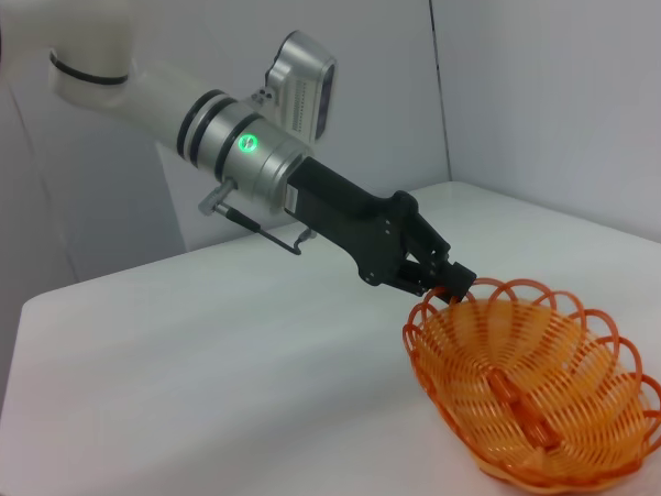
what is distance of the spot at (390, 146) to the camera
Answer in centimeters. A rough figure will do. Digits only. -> 94
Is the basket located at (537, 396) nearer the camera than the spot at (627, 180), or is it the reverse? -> basket located at (537, 396)
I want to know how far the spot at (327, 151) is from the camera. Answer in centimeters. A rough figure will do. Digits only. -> 91
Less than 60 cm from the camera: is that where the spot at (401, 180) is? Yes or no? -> No
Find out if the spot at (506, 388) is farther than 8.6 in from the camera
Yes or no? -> Yes
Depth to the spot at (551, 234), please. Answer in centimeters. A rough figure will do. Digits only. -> 69
